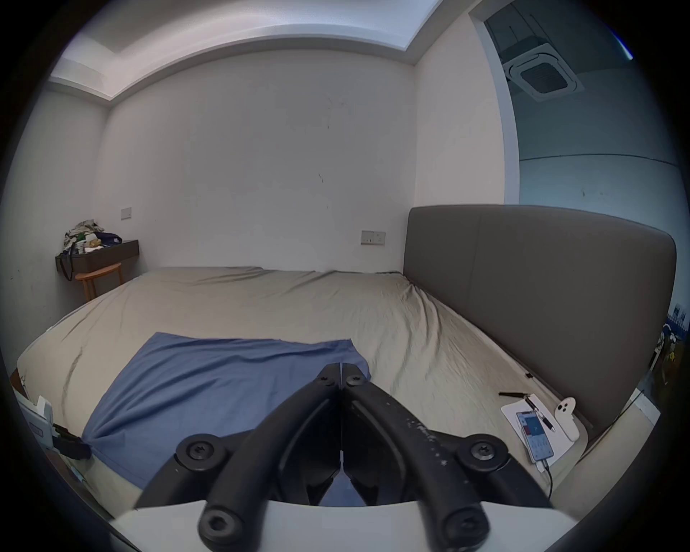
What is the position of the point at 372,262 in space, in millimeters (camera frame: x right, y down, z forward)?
(199, -102, 1482)

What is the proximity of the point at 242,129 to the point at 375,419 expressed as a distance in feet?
5.517

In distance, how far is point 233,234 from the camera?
4.222 feet

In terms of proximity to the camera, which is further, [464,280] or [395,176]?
[395,176]

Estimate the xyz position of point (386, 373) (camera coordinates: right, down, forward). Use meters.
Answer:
(0.107, 0.253, 0.489)

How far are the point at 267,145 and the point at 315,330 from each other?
127.0 centimetres

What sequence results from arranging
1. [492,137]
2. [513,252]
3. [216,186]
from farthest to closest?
[216,186]
[492,137]
[513,252]

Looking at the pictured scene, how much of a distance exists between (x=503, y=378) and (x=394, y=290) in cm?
76.0

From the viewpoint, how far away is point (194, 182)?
112.9cm

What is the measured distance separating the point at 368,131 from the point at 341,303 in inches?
47.58

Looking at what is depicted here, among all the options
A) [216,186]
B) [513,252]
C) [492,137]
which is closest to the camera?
[513,252]

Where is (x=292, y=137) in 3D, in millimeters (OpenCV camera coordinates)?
(-365, -959, 1163)

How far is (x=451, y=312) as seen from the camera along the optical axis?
866mm

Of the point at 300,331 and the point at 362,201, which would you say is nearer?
the point at 300,331

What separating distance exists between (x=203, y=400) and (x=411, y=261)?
1.318 m

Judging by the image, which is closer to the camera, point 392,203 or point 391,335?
point 391,335

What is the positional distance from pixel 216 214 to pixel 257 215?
12.68 inches

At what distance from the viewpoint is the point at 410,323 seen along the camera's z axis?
30.07 inches

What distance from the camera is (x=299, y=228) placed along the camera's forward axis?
1346 mm

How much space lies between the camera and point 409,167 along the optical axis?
1.315m

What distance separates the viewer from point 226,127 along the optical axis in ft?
3.463

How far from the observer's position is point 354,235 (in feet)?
4.635

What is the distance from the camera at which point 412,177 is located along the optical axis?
1.338 m
